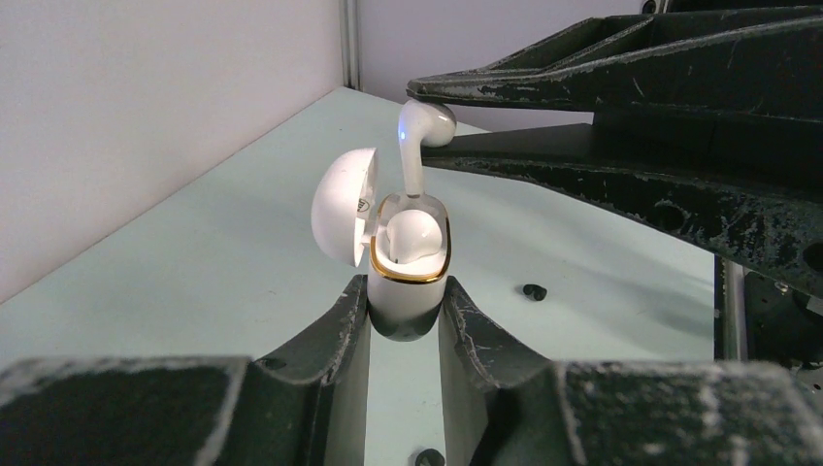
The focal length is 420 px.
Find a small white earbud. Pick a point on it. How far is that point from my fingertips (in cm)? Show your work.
Where the fingertips would meet: pixel (409, 287), depth ≈ 14.9 cm
Small white earbud: pixel (412, 228), depth ≈ 11.3 cm
Ahead = object depth − fingertip depth = 11.3 − 14.9 = -3.6 cm
Right of the fingertips ≈ 0.1 cm
Down from the fingertips ≈ -2.0 cm
Straight-line distance = √(ahead² + right² + down²) = √((-3.6)² + 0.1² + (-2.0)²) = 4.1 cm
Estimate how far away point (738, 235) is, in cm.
10.6
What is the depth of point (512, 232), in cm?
57.3
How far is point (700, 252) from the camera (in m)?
0.564
